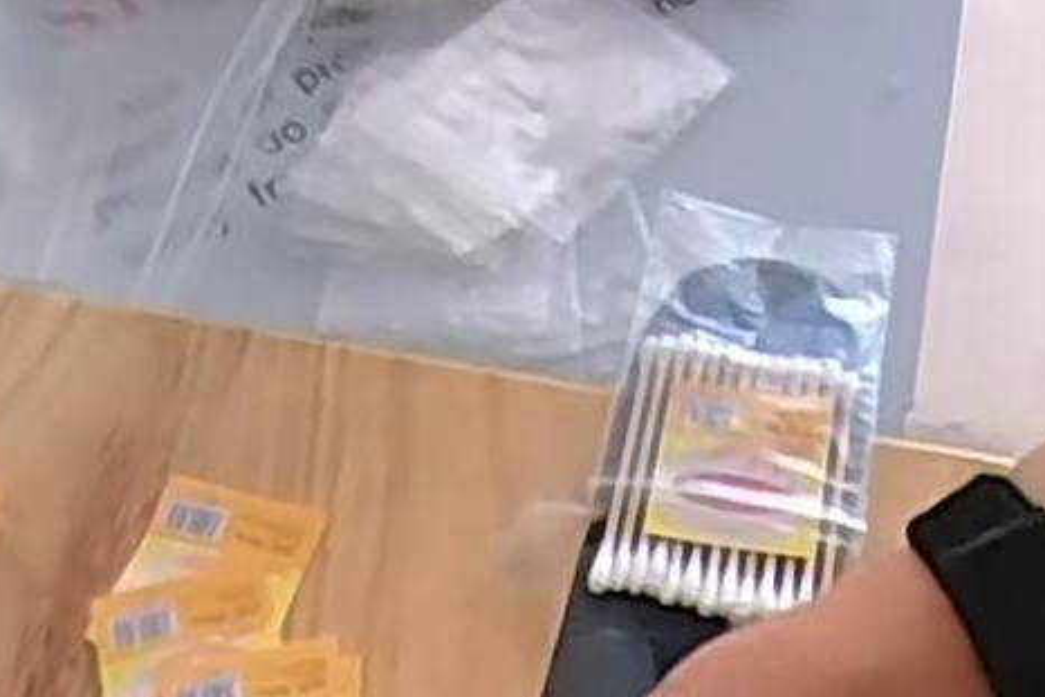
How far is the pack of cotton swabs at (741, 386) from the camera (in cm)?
42.8
